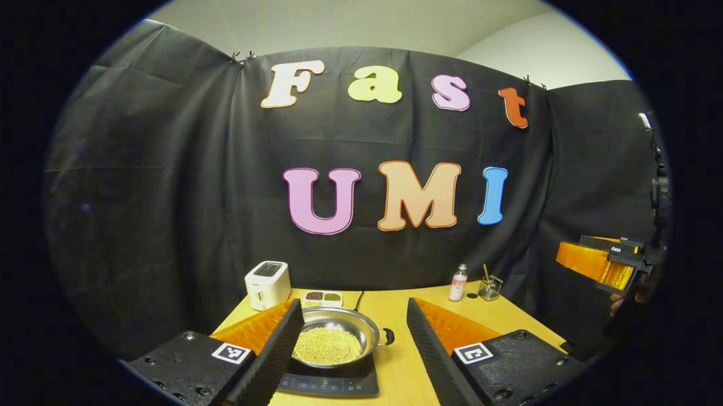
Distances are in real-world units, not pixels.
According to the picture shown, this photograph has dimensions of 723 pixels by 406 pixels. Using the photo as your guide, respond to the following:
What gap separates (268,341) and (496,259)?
1.125 metres

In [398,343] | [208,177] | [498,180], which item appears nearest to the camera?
[398,343]

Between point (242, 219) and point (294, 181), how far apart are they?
315mm

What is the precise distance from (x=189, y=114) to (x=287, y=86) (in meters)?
0.474

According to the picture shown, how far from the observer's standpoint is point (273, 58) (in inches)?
32.56

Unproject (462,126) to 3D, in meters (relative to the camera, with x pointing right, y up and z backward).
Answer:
(0.446, 0.386, -0.810)

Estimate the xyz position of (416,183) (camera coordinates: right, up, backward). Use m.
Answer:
(0.219, 0.090, -0.831)

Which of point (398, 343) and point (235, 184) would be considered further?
point (235, 184)

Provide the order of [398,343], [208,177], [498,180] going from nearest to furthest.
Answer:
[398,343]
[208,177]
[498,180]

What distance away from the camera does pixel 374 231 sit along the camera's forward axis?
86.0 centimetres

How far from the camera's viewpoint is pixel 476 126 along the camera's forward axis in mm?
810

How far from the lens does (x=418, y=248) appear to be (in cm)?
87.8

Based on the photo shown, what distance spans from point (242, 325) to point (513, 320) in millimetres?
915

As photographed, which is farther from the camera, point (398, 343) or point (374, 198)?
point (374, 198)

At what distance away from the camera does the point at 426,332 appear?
3.67 inches

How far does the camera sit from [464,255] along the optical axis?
0.895 m

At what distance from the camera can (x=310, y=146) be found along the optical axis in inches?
32.42

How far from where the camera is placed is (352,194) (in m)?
0.837

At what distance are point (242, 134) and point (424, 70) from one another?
90.7 cm

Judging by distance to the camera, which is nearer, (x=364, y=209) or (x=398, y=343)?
(x=398, y=343)

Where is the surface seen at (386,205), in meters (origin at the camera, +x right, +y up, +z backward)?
(0.099, -0.011, -0.846)

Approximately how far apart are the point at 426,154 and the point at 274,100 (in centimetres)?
73.4

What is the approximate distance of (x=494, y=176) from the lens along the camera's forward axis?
0.833 meters
